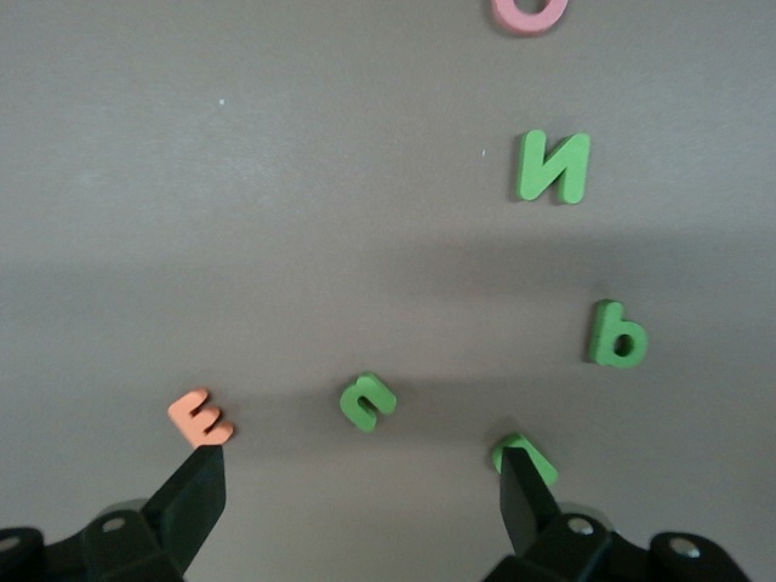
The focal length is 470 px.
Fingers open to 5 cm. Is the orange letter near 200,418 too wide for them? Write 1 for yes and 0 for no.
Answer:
0
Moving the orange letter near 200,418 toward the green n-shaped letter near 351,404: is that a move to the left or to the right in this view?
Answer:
right
